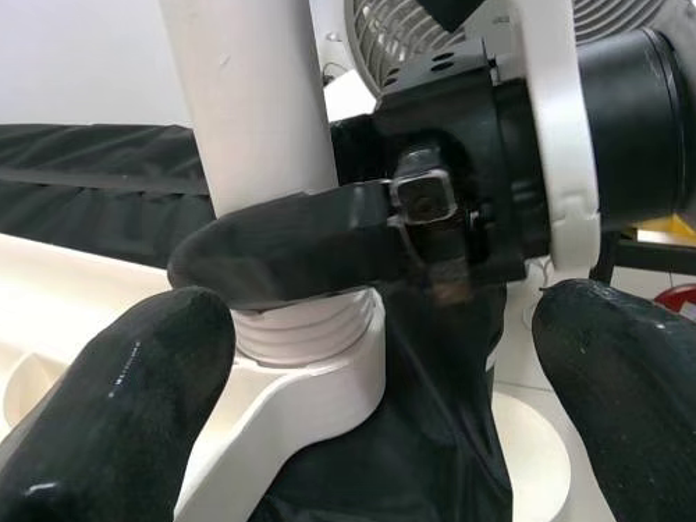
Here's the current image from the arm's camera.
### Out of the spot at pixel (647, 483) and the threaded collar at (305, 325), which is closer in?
the spot at pixel (647, 483)

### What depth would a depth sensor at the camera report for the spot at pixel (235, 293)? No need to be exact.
15 cm

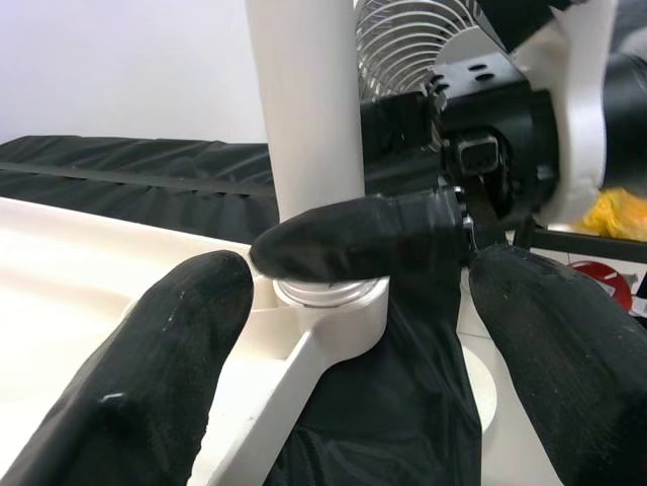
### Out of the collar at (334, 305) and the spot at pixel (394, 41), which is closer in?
the collar at (334, 305)

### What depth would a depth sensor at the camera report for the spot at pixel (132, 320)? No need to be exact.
7 cm

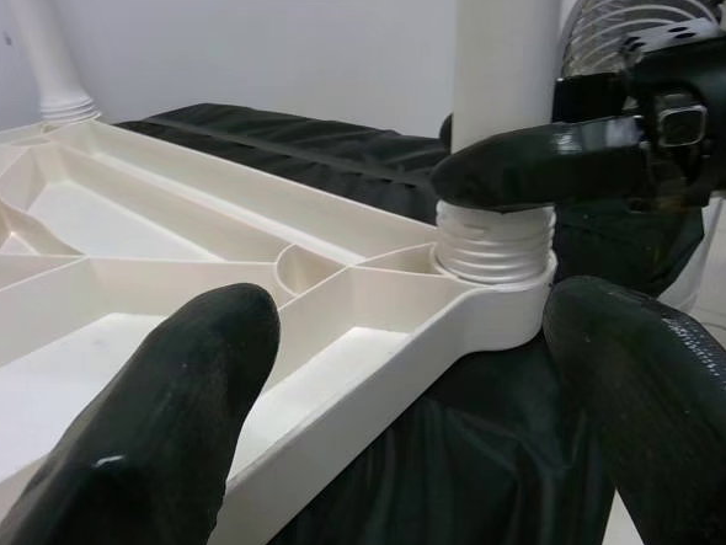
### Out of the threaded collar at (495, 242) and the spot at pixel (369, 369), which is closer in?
the spot at pixel (369, 369)

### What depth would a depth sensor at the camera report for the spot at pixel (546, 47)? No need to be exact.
16 cm

